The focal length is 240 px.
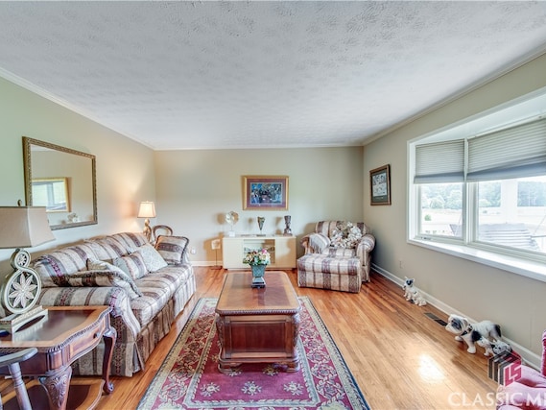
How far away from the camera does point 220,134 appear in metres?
3.86

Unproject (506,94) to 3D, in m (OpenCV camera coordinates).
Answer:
(1.98, -0.94, 2.13)

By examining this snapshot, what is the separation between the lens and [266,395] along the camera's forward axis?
5.27 ft

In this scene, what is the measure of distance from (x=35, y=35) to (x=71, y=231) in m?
1.90

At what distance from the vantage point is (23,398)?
92cm

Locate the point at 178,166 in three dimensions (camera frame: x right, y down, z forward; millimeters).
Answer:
(-1947, -785, 4717)

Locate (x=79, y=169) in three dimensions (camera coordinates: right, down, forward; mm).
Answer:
(-2274, -414, 2619)

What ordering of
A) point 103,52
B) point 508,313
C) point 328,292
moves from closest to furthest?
1. point 103,52
2. point 508,313
3. point 328,292

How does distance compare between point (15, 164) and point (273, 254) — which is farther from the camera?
point (273, 254)

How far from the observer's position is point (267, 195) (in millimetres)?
4797

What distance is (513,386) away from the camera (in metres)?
1.26

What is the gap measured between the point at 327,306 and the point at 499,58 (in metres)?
2.87

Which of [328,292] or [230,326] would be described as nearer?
[230,326]

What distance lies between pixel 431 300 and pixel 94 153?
466 cm

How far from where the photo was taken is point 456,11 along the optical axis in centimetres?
144

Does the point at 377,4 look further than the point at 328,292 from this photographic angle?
No

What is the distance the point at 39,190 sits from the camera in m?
2.12

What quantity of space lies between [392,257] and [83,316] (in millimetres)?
3985

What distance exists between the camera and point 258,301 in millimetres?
1974

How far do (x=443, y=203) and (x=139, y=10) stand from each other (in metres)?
3.75

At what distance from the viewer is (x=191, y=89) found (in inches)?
89.1

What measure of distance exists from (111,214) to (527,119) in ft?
15.8

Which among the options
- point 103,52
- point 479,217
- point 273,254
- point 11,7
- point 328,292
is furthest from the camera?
point 273,254
